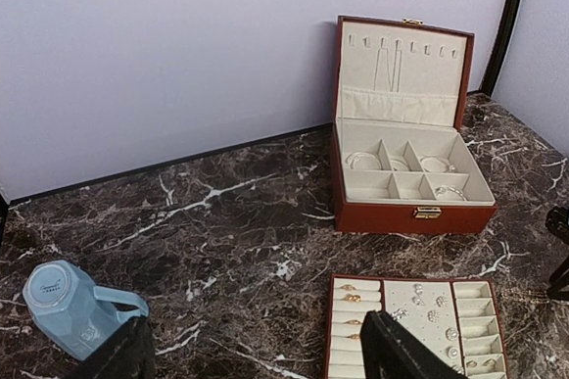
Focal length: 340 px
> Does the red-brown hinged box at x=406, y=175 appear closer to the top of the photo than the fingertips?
Yes.
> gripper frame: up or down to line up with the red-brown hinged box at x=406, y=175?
In the gripper frame, pointing straight at the red-brown hinged box at x=406, y=175 requires the gripper to move down.
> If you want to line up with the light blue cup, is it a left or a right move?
To reach the light blue cup, the hand has to go left.
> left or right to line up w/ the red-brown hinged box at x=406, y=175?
With respect to the fingers, the red-brown hinged box at x=406, y=175 is located on the right.
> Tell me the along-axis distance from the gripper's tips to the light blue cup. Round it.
The axial distance from the jaws to the light blue cup is 0.11 m.
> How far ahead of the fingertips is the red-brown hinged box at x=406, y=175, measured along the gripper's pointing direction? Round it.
In the gripper's forward direction, the gap from the tips to the red-brown hinged box at x=406, y=175 measures 0.35 m.
